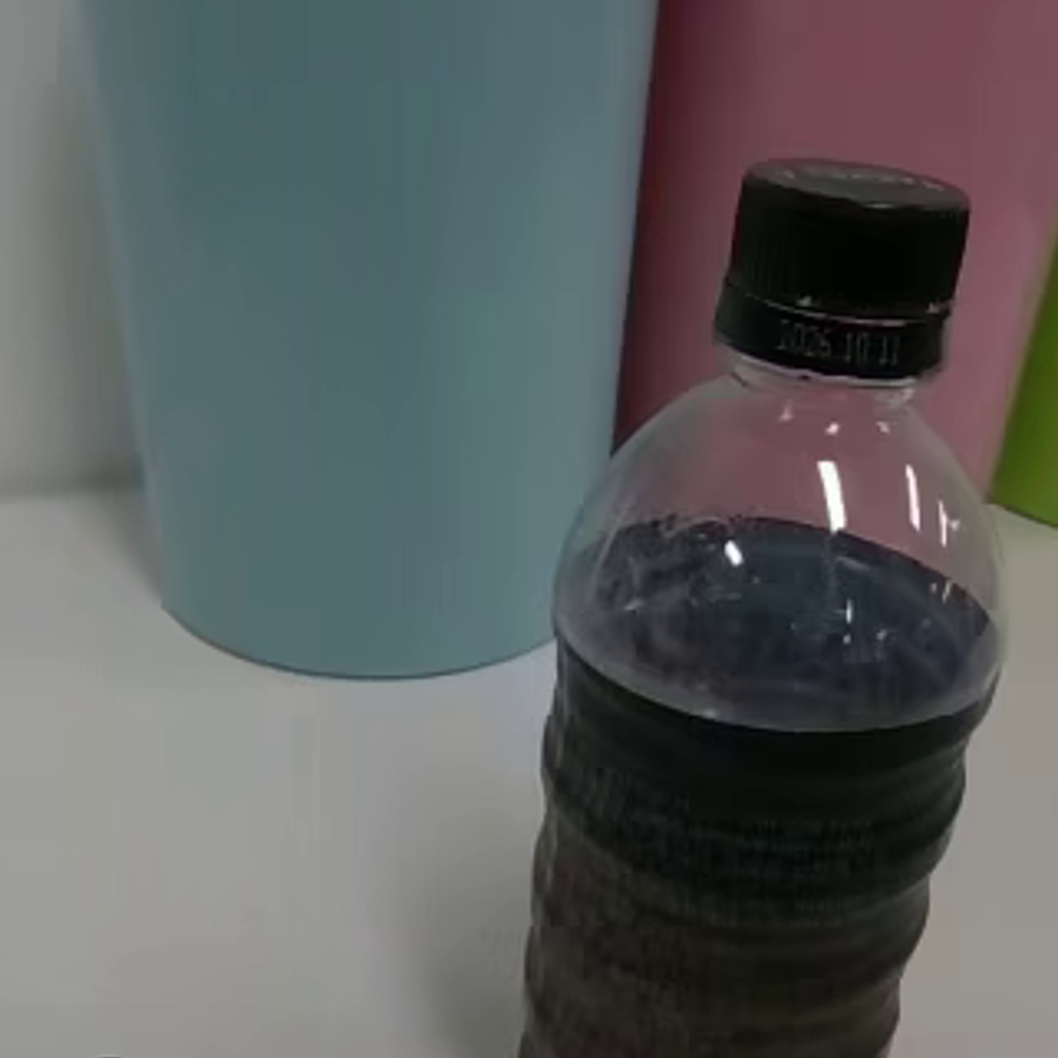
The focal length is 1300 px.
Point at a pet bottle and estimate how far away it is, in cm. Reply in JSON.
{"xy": [759, 749], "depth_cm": 17.9}
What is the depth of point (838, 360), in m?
0.166
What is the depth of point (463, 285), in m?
0.345
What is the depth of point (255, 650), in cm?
40.3
